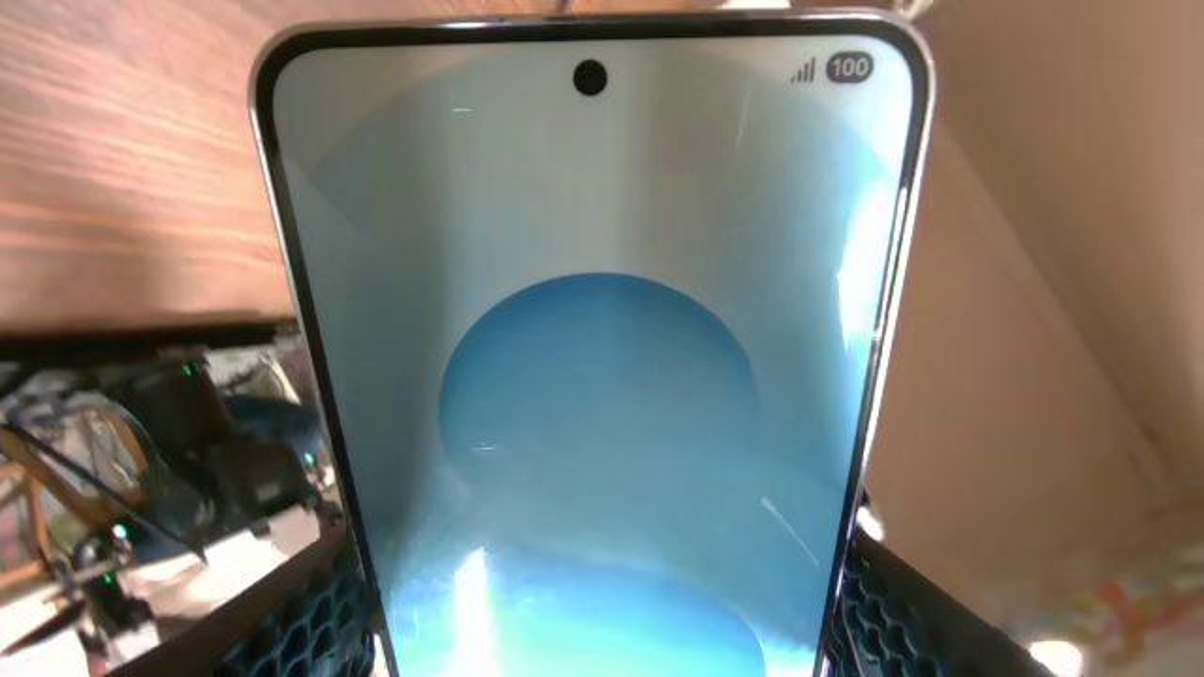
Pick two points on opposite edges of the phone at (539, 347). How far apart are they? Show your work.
Actual size ≈ 7.4 cm
Opposite edges: (310, 350), (886, 343)
Size in the image = √((886 − 310)² + (350 − 343)²) = 576 px
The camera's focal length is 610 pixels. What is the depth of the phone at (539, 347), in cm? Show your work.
Distance from the camera = focal length × actual size / size in the image = 610 × 7.4 / 576 = 7.8 cm
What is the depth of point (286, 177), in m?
0.070
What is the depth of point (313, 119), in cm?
6.8
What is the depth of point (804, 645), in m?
0.091
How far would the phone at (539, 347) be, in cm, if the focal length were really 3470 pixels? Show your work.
Distance from the camera = focal length × actual size / size in the image = 3470 × 7.4 / 576 = 44.6 cm
